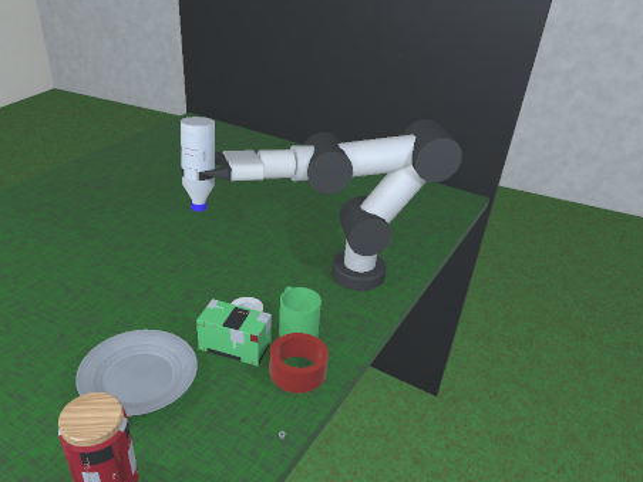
Q1. how far away is the surface at (x=161, y=474) from the camera in this shot
Give it in millimetres.
A1. Approx. 776 mm.

Q2. how far away is the plate at (x=138, y=370) from the camera in this shot
Give it in millimetres.
A2. Approx. 939 mm.

Q3. how far away is the mug at (x=299, y=319) from the camera in this shot
Give it in millimetres.
A3. Approx. 989 mm.

Q4. how far away is the bottle at (x=198, y=158) from the camera in this shot
Give it in millimetres.
A4. Approx. 994 mm.

